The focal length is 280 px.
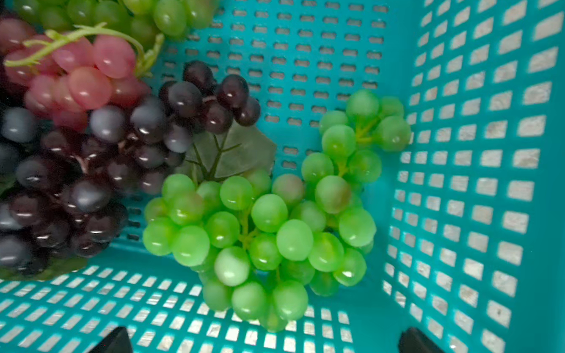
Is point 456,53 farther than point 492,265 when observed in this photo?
Yes

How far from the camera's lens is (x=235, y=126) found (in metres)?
0.193

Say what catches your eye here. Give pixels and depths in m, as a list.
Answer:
- teal basket [478, 147]: 0.134 m

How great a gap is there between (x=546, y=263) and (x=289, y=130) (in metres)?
0.143

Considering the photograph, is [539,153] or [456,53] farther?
[456,53]

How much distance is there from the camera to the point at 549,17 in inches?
4.22

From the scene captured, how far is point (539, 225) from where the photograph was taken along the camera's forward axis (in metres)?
0.103

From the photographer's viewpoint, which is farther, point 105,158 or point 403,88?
point 403,88

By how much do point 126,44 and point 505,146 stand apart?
18.7 cm

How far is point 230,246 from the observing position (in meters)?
0.164

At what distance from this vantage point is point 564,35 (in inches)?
4.01

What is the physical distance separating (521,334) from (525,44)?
10.4 cm

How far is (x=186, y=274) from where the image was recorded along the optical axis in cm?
20.6

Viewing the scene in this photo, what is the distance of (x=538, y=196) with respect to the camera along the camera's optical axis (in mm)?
105

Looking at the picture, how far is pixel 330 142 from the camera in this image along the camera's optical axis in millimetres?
174

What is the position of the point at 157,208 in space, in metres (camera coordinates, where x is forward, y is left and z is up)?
(0.174, 0.078, -0.018)

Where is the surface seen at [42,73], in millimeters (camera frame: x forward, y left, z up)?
(154, 132, 52)
